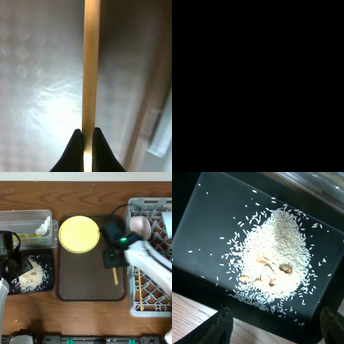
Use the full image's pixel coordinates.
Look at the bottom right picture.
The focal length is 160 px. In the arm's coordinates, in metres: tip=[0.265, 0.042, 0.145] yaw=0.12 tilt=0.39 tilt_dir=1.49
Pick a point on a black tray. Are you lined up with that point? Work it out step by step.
Black tray: pixel (181, 245)
Spot straight below the gripper: (266, 274)
Gap right in the image ≈ -0.129 m
Gap up in the image ≈ 0.044 m
Image right, in the arm's axes = (cos(yaw), sin(yaw)) = (cos(0.12), sin(0.12)) = (0.993, 0.120)
Image up, in the arm's axes = (-sin(yaw), cos(yaw)) = (-0.120, 0.993)
Move = gap right × image right + gap up × image up = -0.129 × (0.993, 0.120) + 0.044 × (-0.120, 0.993) = (-0.133, 0.028) m
New position = tip + move = (0.265, 0.042) + (-0.133, 0.028) = (0.132, 0.070) m
Distance to move = √((-0.133)² + 0.028²) = 0.136 m
Lined up (within 0.02 m)? 0.136 ≥ 0.02, so no
